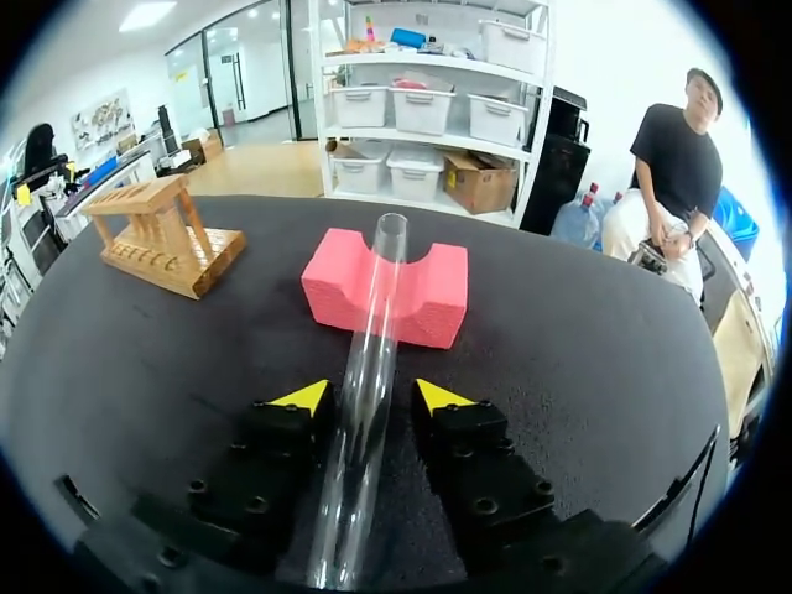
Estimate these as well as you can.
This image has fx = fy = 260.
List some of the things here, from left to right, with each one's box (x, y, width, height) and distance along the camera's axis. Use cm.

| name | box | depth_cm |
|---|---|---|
| cardboard box | [182, 130, 41, 35] | 272.0 |
| pink foam block | [302, 229, 166, 120] | 11.5 |
| clear glass test tube | [307, 213, 101, 377] | 8.8 |
| white metal shelf | [325, 126, 206, 36] | 108.9 |
| white metal shelf | [328, 182, 186, 44] | 141.8 |
| white plastic storage bin | [330, 87, 57, 40] | 107.7 |
| white plastic storage bin | [330, 140, 60, 54] | 138.6 |
| white plastic storage bin | [387, 146, 57, 56] | 128.4 |
| white plastic storage bin | [390, 88, 65, 47] | 100.5 |
| cardboard box | [443, 151, 74, 63] | 122.4 |
| white plastic storage bin | [469, 94, 59, 52] | 98.3 |
| large plastic water bottle | [551, 183, 48, 66] | 105.7 |

